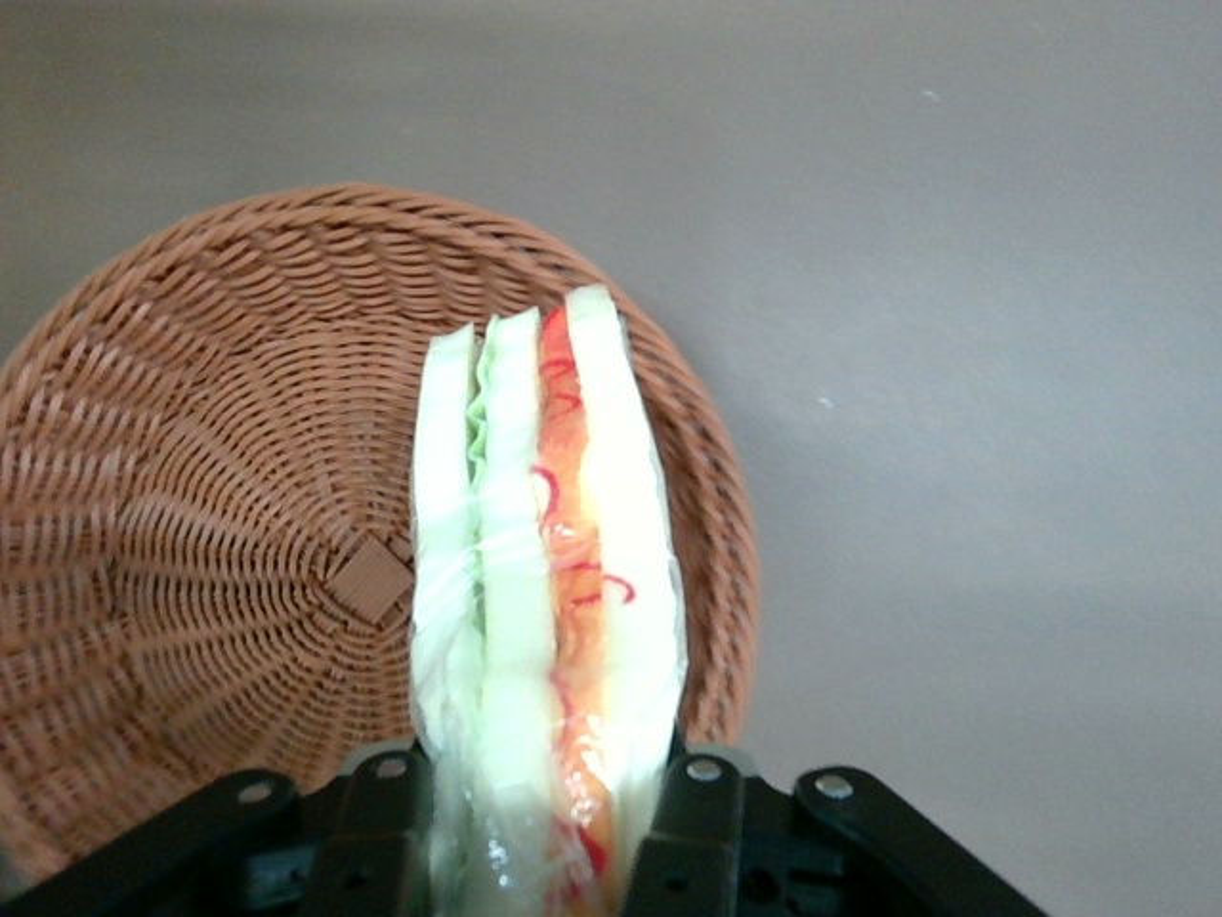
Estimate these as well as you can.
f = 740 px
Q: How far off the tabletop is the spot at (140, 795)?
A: approximately 27 millimetres
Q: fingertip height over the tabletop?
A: approximately 153 millimetres
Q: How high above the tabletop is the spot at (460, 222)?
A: approximately 57 millimetres
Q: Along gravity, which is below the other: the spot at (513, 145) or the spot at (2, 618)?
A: the spot at (513, 145)
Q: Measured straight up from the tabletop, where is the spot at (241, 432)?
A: approximately 17 millimetres
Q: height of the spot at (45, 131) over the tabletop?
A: approximately 0 millimetres
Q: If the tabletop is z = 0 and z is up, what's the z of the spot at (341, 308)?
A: approximately 16 millimetres
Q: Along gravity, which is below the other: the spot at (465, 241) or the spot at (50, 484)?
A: the spot at (50, 484)
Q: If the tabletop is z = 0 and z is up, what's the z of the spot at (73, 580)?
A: approximately 24 millimetres
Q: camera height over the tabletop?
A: approximately 317 millimetres
